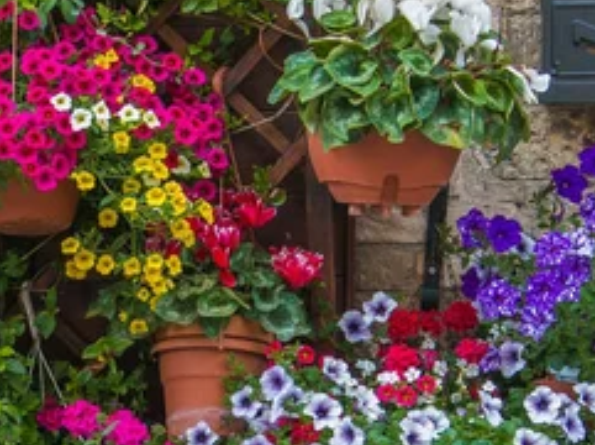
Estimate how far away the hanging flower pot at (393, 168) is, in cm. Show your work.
Edges: (307, 152), (461, 152)
True span ~ 31.5 cm
Span in pixels = 461 - 307 = 154 px
Focal length ~ 2230 px
Depth = focal length * true span / span in pixels = 2230 * 31.5 / 154 = 456.1 cm
